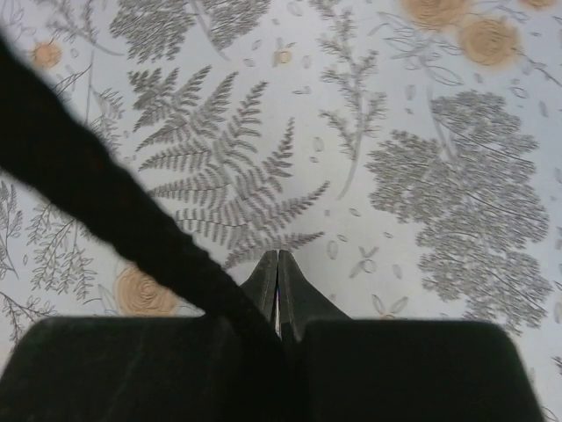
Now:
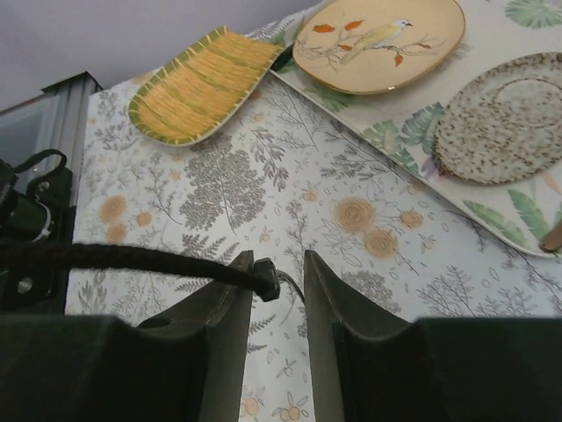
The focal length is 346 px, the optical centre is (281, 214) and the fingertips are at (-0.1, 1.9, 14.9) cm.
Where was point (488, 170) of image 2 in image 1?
out of view
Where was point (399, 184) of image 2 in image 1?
out of view
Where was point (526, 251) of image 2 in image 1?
out of view
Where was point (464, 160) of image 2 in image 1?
out of view
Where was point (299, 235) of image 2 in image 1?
[344, 45]
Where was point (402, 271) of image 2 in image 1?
[533, 83]
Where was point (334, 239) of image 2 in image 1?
[406, 45]
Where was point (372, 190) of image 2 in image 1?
out of view
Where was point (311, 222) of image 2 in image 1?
[360, 21]
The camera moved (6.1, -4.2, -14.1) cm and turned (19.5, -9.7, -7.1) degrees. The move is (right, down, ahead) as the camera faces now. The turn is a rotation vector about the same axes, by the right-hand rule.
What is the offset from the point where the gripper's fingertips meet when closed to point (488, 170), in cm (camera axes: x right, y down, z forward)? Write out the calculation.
Match in image 1: out of view, so can't triangulate
Depth by eye ≈ 32.2 cm
Right of the camera ≈ 19.5 cm
Down from the camera ≈ -4.2 cm
Offset = (right, down, depth) - fingertips = (19.5, -4.2, 32.2) - (-0.1, 1.9, 14.9) = (19.6, -6.1, 17.3) cm
Would the fingertips close on that exact spot? no
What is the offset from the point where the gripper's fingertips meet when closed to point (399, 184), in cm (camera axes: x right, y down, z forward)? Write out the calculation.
Match in image 1: out of view, so can't triangulate
Depth by eye ≈ 35.4 cm
Right of the camera = (x - centre x) · depth / focal length = (399 - 281) · 35.4 / 346 = 12.1 cm
Down from the camera = (y - centre y) · depth / focal length = (184 - 214) · 35.4 / 346 = -3.1 cm
Offset = (right, down, depth) - fingertips = (12.1, -3.1, 35.4) - (-0.1, 1.9, 14.9) = (12.2, -5.0, 20.5) cm
Would the fingertips close on that exact spot? no
